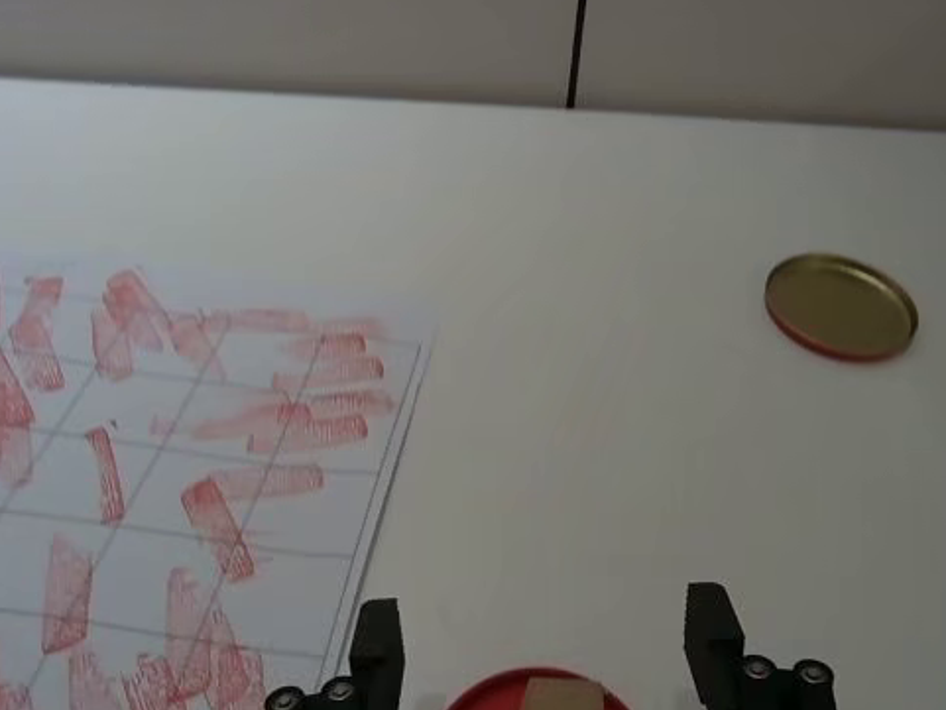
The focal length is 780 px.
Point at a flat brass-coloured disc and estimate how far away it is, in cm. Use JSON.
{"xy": [842, 307], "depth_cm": 33.2}
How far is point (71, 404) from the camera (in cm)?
27.5
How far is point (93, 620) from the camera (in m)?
0.225
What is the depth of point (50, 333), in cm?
29.7
